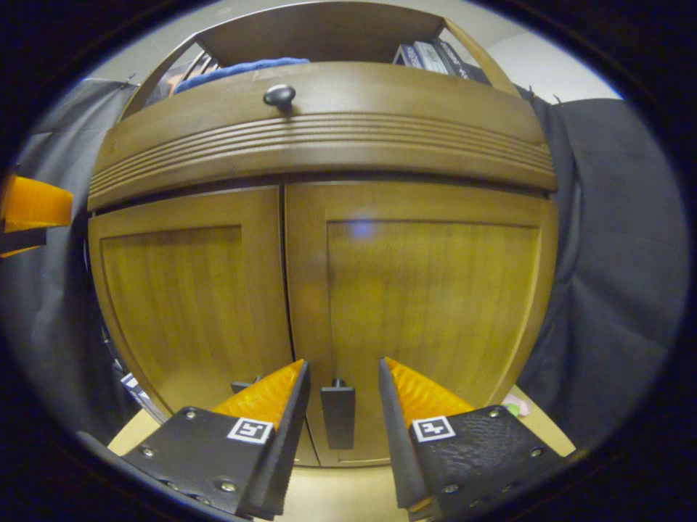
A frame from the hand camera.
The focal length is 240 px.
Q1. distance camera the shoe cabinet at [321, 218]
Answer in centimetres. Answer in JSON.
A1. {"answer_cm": 16.3}

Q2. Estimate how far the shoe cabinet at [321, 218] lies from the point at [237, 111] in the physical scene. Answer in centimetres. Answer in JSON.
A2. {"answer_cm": 13.1}

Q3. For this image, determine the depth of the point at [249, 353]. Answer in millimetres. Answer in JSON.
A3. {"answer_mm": 183}

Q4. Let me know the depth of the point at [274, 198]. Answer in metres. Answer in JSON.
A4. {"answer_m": 0.159}

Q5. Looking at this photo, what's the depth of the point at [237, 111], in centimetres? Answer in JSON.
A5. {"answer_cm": 13.7}

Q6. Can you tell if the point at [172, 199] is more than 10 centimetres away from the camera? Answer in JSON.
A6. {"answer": true}

